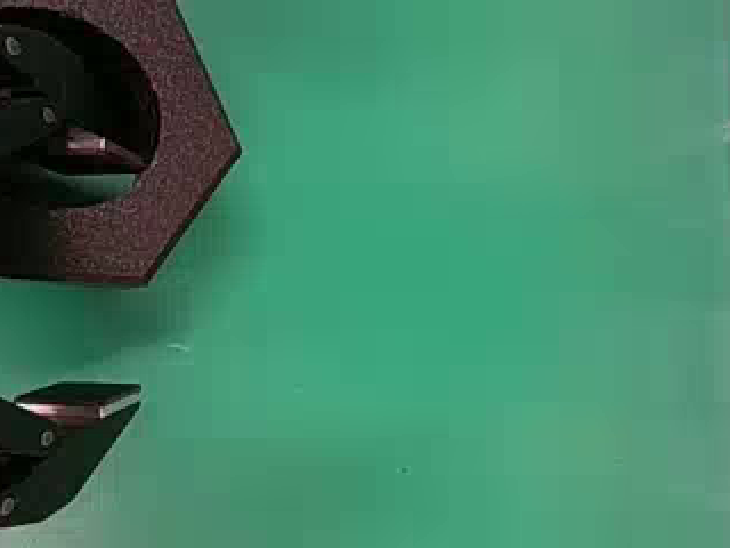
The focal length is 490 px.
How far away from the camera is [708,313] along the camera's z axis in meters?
0.396

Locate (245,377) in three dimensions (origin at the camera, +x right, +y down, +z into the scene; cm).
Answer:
(-4.7, 4.1, 19.3)

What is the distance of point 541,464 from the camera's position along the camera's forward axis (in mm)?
282

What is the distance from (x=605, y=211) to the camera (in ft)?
1.070

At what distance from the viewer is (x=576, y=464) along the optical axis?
299mm

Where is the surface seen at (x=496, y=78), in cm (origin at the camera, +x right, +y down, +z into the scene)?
(7.2, -10.8, 27.4)

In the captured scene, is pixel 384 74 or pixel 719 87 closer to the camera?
pixel 384 74

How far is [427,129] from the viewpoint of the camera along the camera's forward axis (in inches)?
9.67

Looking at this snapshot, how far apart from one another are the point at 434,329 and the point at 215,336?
10.7 centimetres

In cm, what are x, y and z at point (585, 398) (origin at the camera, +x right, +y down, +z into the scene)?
(13.6, 7.7, 30.7)

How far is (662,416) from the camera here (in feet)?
1.163

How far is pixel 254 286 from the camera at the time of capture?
0.196 m

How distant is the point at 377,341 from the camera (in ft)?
0.737

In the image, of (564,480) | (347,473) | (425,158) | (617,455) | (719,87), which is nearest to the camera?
(347,473)

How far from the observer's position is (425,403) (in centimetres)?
23.8

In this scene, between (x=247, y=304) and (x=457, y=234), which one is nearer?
(x=247, y=304)

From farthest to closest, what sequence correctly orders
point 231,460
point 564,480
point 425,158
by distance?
point 564,480 → point 425,158 → point 231,460

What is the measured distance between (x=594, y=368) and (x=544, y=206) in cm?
10.9

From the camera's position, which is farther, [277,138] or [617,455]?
[617,455]

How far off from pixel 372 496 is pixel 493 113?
0.206 metres

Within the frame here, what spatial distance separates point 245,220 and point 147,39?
7.7cm

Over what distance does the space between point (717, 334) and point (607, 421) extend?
0.162 metres

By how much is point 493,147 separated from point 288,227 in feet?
0.431
